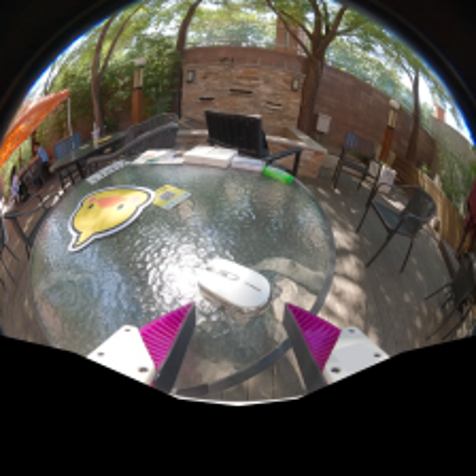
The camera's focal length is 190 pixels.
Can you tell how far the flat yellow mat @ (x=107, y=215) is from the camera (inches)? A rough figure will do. Depth: 13 inches.
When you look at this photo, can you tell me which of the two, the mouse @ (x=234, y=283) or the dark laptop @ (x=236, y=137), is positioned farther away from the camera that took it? The dark laptop is the more distant one.
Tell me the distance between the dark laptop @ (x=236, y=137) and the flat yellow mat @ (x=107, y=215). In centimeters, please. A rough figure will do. About 91 centimeters, straight-line.
